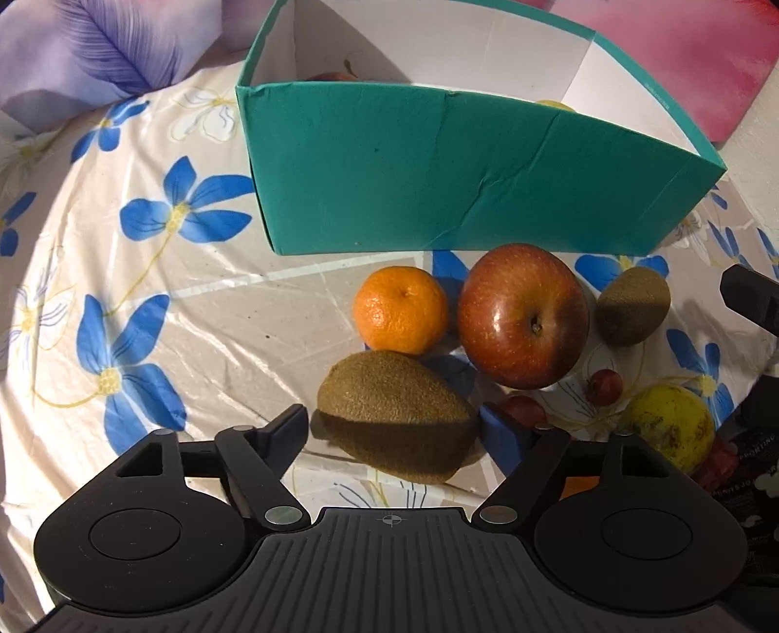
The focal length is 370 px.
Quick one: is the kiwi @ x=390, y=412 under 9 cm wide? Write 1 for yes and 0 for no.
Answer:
1
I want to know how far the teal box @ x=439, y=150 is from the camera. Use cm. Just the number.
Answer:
13.8
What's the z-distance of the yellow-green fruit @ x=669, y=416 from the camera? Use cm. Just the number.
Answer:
13.0
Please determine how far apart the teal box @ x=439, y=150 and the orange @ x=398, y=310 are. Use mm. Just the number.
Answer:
71
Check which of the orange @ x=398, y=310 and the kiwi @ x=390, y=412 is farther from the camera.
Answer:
orange
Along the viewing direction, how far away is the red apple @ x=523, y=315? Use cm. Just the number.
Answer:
14.6
